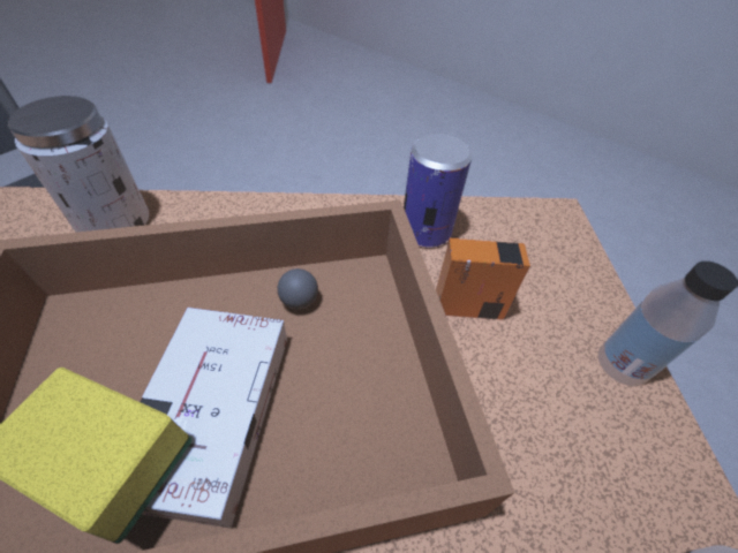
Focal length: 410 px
In the real scene, pixel 16,201 and the ball at 298,288 are separated by 422 mm, point to point.
The can at 435,187 lies at roughly 443 mm from the camera.
Measured from the camera, the jar at 78,163 is 413 mm away.
Measured in 3D, the distance from the can at 435,187 to the jar at 78,163 is 361 mm.
Relative to the camera, the ball at 298,288 sits at a depth of 415 mm.
